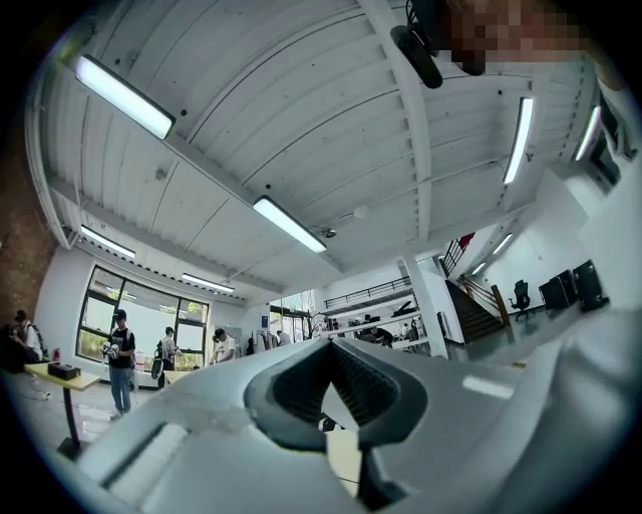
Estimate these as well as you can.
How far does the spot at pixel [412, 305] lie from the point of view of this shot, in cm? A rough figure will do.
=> about 222 centimetres
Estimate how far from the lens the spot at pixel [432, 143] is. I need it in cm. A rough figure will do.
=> about 109 centimetres
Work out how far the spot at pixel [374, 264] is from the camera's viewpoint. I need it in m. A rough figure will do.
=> about 2.77 metres
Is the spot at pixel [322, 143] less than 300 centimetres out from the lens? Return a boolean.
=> true
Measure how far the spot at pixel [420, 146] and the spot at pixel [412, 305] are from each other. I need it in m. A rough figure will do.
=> about 2.21 metres
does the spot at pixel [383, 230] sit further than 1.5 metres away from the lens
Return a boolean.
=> true
